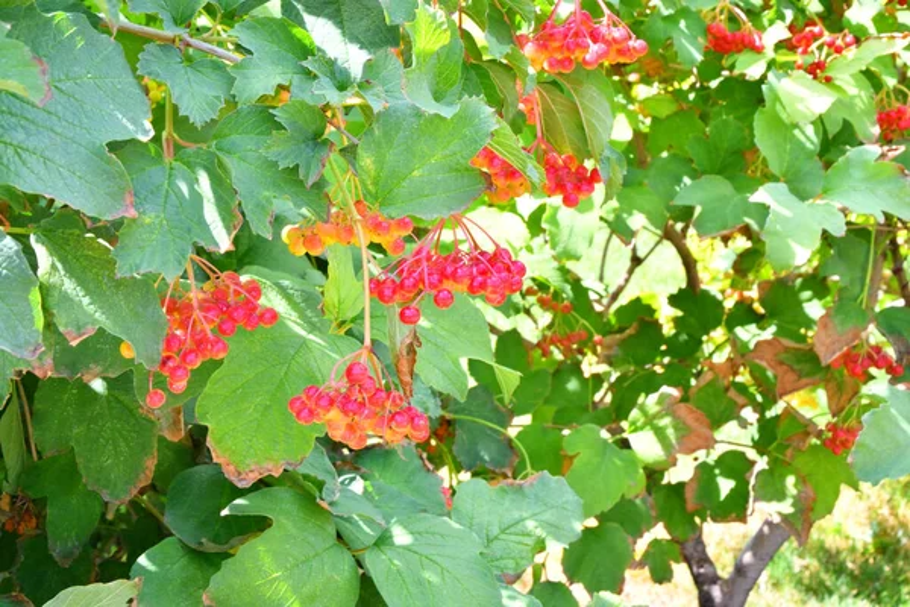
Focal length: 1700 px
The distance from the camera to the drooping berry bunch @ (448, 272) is 69.6 centimetres.
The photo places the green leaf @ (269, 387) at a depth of 75.1 centimetres.
